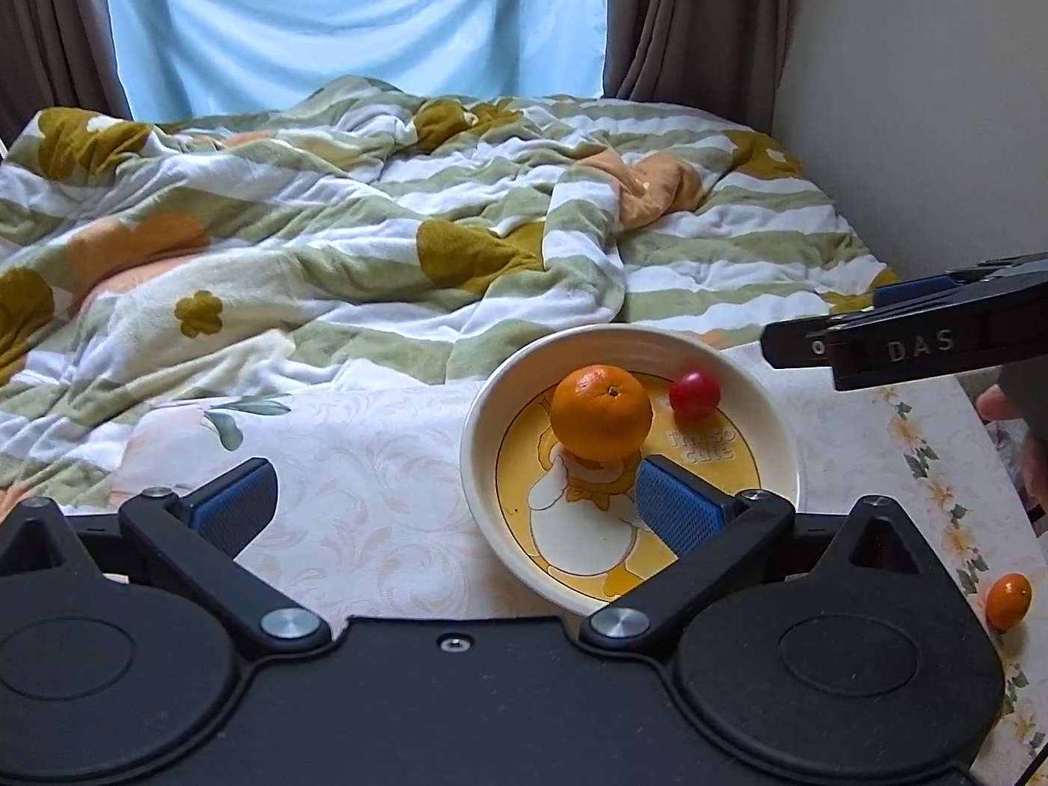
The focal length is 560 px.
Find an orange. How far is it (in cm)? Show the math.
Location: (603, 412)
Opposite edges: (601, 364), (601, 463)
Size in pixels = 463 - 364 = 99 px
Actual size: about 5.4 cm
Distance from the camera = focal length * actual size / size in pixels = 560 * 5.4 / 99 = 30.5 cm
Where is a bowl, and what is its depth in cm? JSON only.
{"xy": [561, 520], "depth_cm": 28.6}
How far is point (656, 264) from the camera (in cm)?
76.4
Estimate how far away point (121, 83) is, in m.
1.117
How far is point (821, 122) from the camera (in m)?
0.983
